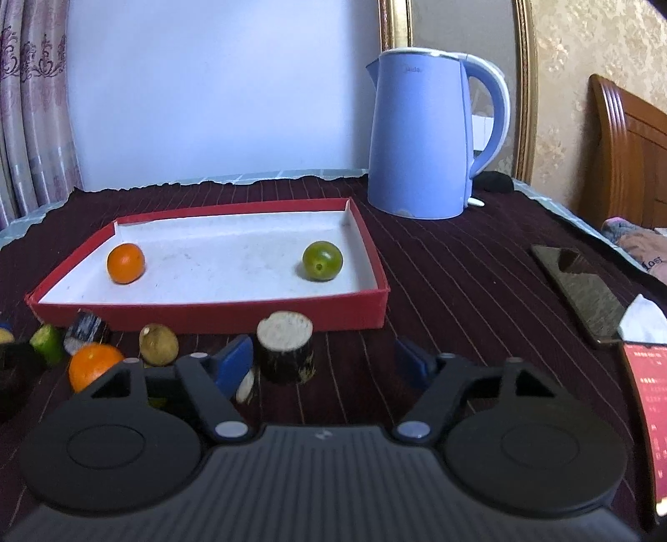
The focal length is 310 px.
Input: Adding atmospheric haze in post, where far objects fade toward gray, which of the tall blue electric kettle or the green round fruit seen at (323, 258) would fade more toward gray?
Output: the tall blue electric kettle
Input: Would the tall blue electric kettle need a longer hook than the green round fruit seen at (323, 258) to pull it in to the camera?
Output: yes
